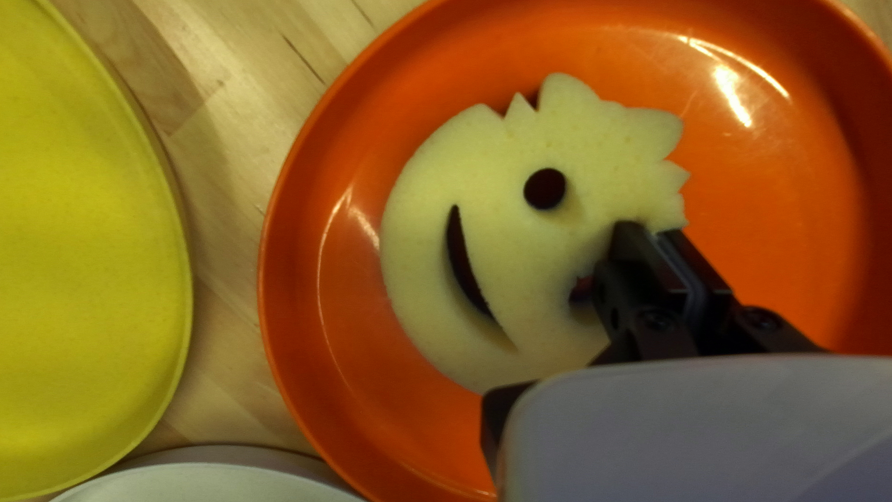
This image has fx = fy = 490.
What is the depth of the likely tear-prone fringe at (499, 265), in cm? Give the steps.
Physical size ≈ 10.3 cm
Opposite edges: (434, 365), (607, 101)
Size in the image = √((607 - 434)² + (365 - 101)²) = 316 px
Distance from the camera = focal length × physical size / size in the image = 490 × 10.3 / 316 = 16.0 cm
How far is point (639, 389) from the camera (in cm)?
7.5
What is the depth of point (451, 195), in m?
0.159
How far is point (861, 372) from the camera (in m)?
0.077
